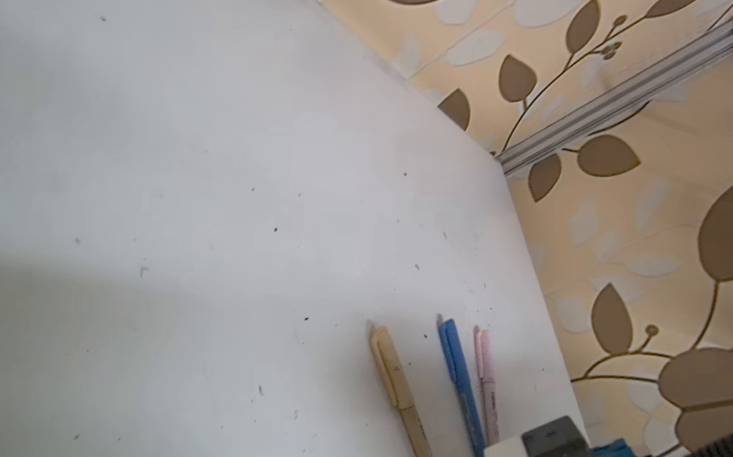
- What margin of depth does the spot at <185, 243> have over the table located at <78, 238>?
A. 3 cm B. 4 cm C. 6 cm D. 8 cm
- B. 4 cm
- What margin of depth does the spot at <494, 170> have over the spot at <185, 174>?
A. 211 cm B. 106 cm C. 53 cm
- C. 53 cm
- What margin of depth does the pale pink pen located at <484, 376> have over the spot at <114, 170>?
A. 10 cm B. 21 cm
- B. 21 cm
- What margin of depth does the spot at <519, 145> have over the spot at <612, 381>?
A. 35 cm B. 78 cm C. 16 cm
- C. 16 cm
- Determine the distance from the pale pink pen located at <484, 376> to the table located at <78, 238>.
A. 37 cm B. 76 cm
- A. 37 cm
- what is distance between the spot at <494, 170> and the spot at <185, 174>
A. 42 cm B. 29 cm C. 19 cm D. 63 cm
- D. 63 cm
